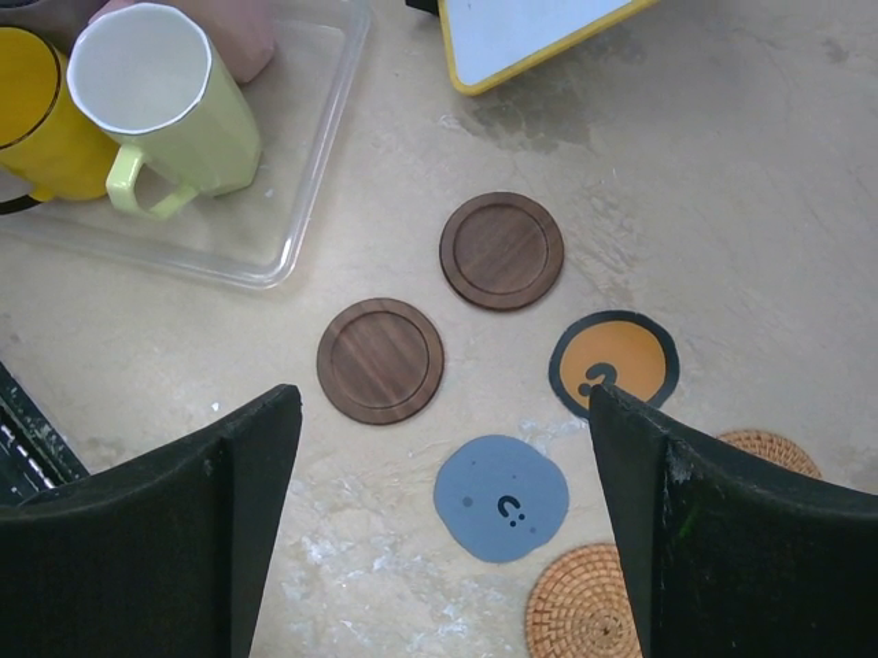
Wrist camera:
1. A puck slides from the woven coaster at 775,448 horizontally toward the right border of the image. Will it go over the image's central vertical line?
no
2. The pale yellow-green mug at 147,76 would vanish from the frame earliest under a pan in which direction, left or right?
right
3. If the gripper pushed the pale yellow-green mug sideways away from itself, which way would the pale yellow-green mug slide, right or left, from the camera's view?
left
